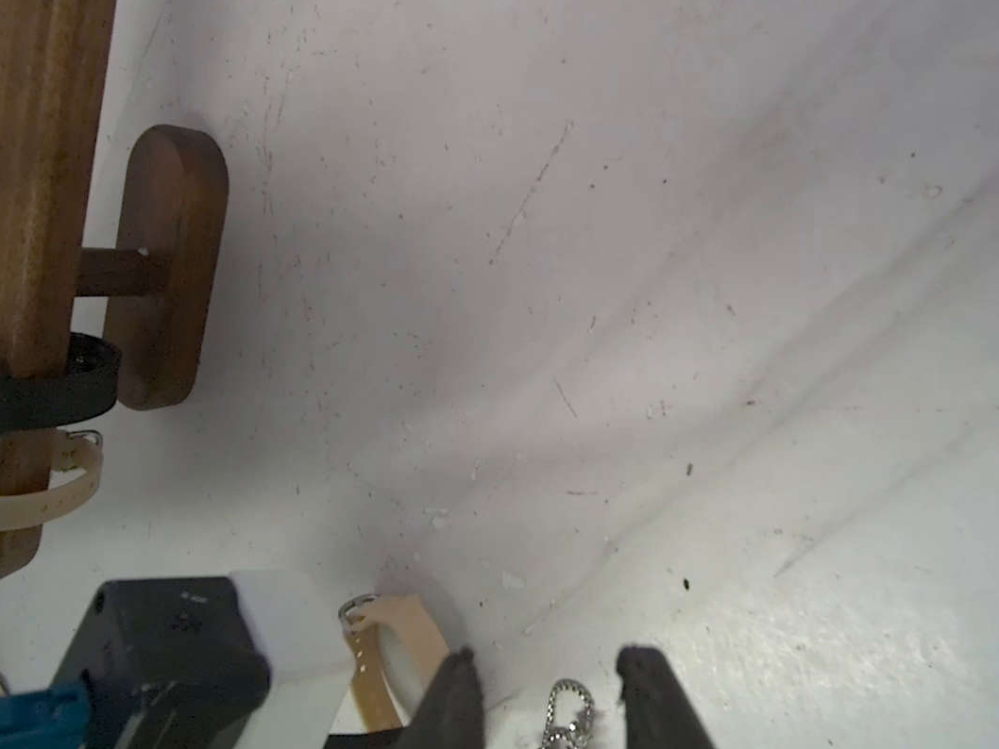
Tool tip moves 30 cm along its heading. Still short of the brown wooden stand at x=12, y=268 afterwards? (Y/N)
N.
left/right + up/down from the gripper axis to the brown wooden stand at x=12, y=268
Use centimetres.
Move 19.5 cm left and 0.1 cm up to align with the brown wooden stand at x=12, y=268.
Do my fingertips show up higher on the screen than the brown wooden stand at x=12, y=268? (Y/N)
N.
